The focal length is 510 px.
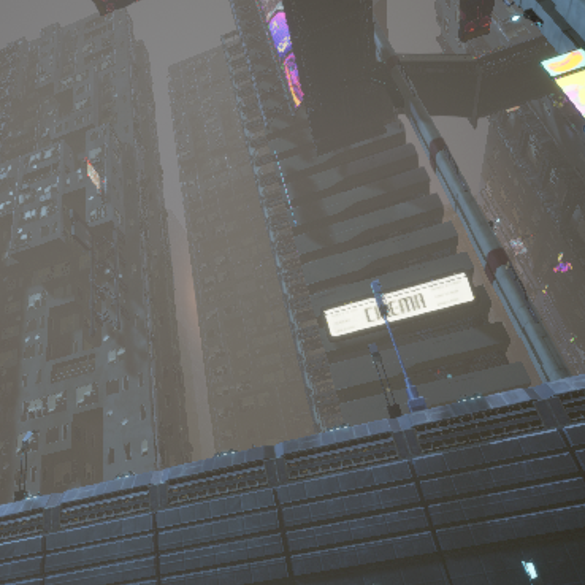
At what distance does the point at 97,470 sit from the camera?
44.3 metres

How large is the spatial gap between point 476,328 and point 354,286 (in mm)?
8971

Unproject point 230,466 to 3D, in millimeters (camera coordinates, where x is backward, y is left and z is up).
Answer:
(-24420, 3133, -8446)

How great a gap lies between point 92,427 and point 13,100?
4949 cm

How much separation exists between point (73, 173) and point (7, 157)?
688 inches

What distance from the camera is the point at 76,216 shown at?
4652cm

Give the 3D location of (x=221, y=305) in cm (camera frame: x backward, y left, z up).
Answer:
(-7452, 1098, -186)

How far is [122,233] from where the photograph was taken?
50877 millimetres

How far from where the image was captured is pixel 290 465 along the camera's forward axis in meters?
24.1

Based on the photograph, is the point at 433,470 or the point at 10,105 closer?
the point at 433,470

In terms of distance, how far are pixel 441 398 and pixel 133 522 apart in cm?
2132

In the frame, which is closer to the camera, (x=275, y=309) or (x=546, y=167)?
(x=546, y=167)

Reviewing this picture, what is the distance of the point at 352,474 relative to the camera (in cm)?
2287

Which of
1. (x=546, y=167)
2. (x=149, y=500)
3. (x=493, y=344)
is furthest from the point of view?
(x=546, y=167)

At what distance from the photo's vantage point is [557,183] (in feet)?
156

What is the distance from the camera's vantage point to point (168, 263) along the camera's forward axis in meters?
59.5

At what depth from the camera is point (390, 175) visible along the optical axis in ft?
154

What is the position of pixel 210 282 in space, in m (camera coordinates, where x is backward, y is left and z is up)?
(-76.96, 13.07, 1.49)

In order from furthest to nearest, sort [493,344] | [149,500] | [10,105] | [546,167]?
[10,105] → [546,167] → [493,344] → [149,500]

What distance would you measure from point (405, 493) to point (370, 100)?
105ft

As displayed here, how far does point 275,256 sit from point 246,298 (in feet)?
87.8

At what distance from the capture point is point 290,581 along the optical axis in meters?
21.4

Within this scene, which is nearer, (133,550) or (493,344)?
(133,550)
